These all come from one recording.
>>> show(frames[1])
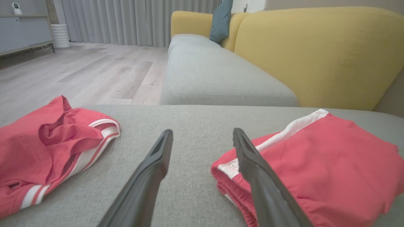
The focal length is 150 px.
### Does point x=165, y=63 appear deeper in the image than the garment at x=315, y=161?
Yes.

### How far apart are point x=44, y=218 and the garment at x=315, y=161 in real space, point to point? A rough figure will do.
Approximately 31 centimeters.

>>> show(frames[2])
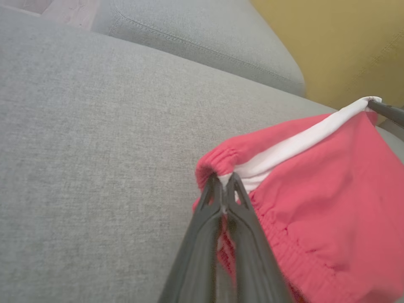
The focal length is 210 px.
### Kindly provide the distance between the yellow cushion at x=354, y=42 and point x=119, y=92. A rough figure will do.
Approximately 64 centimeters.

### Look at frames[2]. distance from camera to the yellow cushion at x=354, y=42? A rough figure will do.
Approximately 52 centimeters.

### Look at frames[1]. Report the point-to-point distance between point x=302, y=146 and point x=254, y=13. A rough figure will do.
Approximately 141 centimeters.

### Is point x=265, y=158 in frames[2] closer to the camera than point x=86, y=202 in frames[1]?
Yes.

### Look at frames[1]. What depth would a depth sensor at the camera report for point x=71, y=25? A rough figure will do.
Approximately 293 centimeters.

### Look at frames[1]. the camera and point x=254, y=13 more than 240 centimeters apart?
No.

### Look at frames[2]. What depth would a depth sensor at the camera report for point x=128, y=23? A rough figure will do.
Approximately 41 centimeters.

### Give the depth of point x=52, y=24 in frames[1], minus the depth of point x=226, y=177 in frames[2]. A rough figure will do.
211 centimeters.

